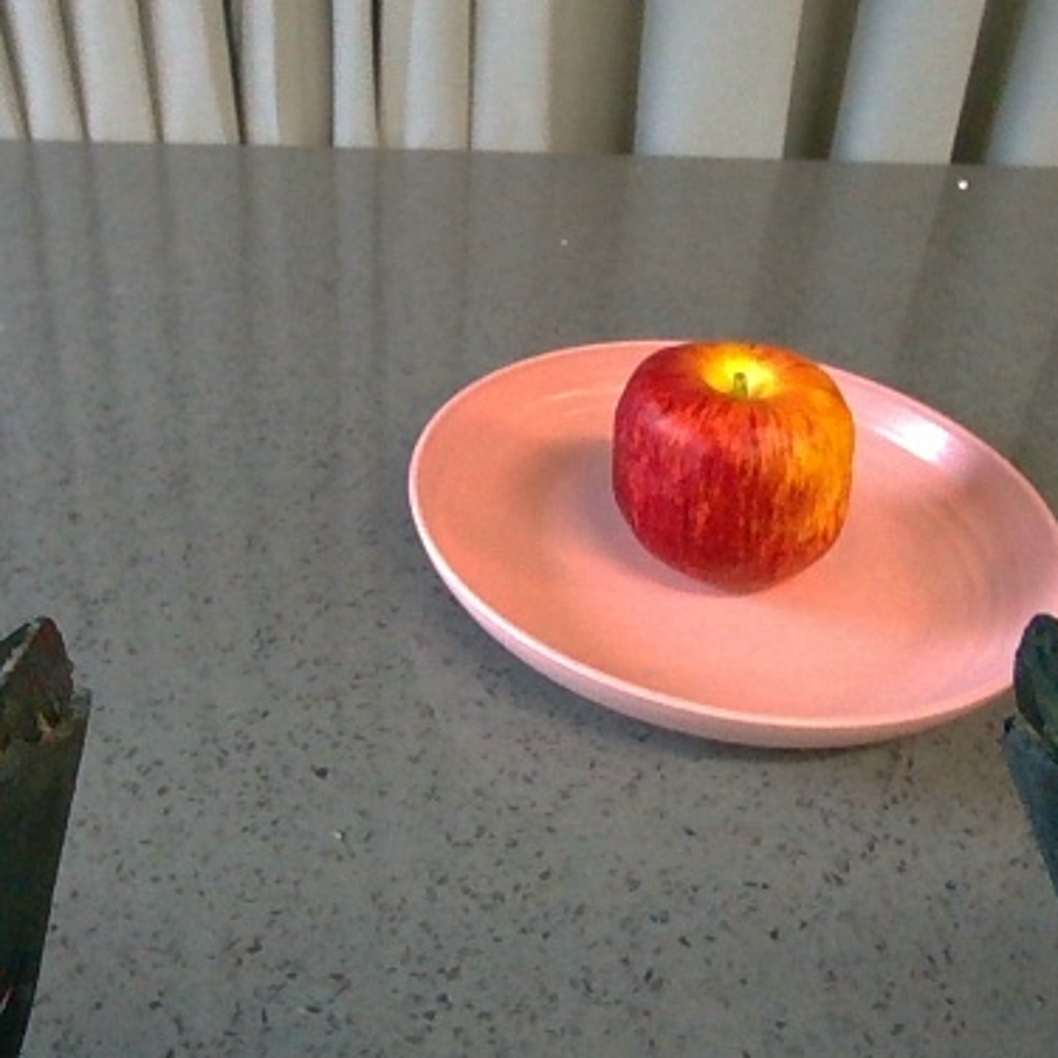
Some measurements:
Is the breadth of the apple at (734, 461) smaller than 0.1 meters?
yes
Now find how far the plate at (932, 607) is from the apple at (734, 461).
0.081 meters
How far away does the plate at (932, 607) sit from the point where this was shot?
0.327 meters
